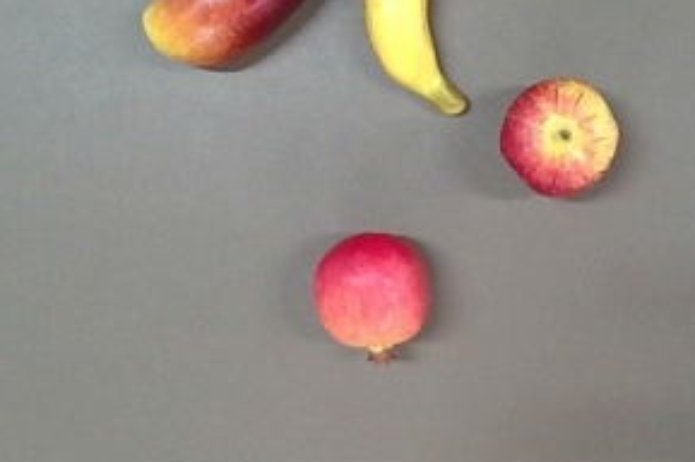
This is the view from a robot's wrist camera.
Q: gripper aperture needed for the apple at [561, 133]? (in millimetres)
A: 71 mm.
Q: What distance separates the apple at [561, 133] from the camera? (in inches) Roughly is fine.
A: 23 in.
